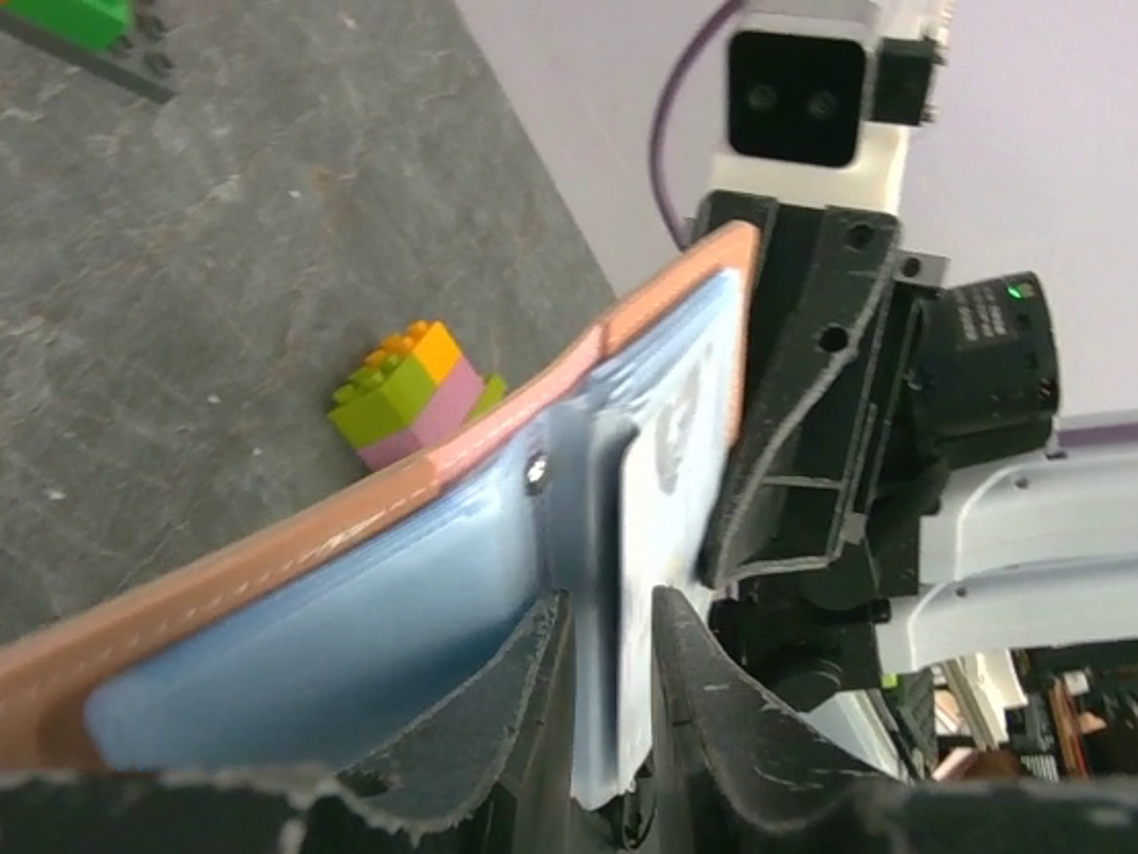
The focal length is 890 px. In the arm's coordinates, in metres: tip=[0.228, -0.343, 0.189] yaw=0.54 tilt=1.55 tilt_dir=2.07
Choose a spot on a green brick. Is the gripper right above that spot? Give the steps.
Green brick: at (387, 391)
Going straight down, the gripper lands at: (41, 799)
Offset right in the image ≈ 0.057 m
Offset up in the image ≈ 0.172 m
Image right, in the arm's axes = (cos(yaw), sin(yaw)) = (cos(0.54), sin(0.54)) = (0.858, 0.514)
Image up, in the arm's axes = (-sin(yaw), cos(yaw)) = (-0.514, 0.858)
Move = offset right · image right + offset up · image up = 0.057 · (0.858, 0.514) + 0.172 · (-0.514, 0.858) = (-0.040, 0.177) m
Goal = tip + move = (0.228, -0.343) + (-0.040, 0.177) = (0.188, -0.166) m
Length of the move = √((-0.040)² + 0.177²) = 0.181 m
Lined up (within 0.02 m)? 0.181 ≥ 0.02, so no
